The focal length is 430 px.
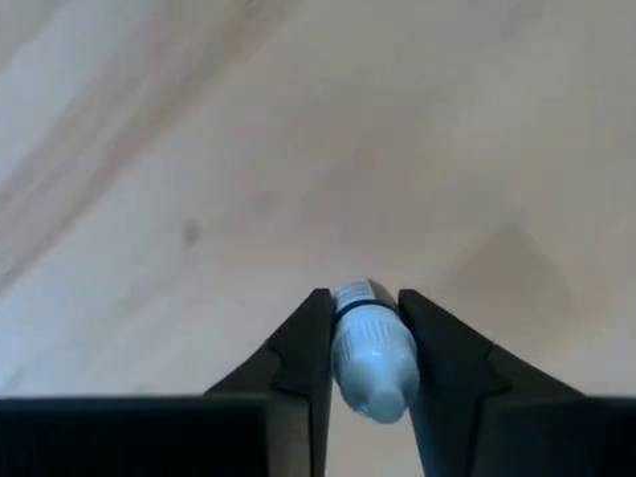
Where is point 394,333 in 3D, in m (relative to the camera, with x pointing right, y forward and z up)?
(0.014, 0.080, -0.018)

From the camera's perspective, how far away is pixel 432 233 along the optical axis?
14.0 centimetres

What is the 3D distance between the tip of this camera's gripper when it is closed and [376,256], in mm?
37

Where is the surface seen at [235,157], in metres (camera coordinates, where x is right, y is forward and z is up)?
(-0.026, 0.137, 0.026)

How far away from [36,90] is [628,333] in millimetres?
211

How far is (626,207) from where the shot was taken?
13.5 cm

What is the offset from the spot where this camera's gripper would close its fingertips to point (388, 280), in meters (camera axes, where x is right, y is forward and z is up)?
(0.011, 0.036, 0.004)

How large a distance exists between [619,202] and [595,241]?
0.56 inches

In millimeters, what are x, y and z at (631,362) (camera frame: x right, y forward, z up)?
(110, 148, -44)

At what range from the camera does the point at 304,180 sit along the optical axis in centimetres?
13.8

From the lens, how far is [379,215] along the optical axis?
140mm

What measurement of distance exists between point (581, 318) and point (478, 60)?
9.3cm

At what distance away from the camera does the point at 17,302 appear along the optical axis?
0.155 metres

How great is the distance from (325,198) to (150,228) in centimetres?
5.9

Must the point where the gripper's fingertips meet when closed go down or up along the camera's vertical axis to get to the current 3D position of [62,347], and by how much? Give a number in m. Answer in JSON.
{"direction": "down", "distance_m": 0.022}

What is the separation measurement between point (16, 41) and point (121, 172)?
4.9 cm

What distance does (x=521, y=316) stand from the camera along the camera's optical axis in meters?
0.146

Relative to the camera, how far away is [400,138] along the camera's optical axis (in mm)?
133

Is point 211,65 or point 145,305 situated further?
point 145,305

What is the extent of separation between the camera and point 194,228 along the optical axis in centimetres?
14.4

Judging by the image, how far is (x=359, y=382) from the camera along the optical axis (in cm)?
7.4

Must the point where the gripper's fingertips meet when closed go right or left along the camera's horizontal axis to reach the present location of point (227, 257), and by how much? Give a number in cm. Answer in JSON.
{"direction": "left", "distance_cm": 4.3}

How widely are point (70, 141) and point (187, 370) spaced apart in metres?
0.088

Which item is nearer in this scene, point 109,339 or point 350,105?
point 350,105

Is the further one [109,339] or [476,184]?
[109,339]
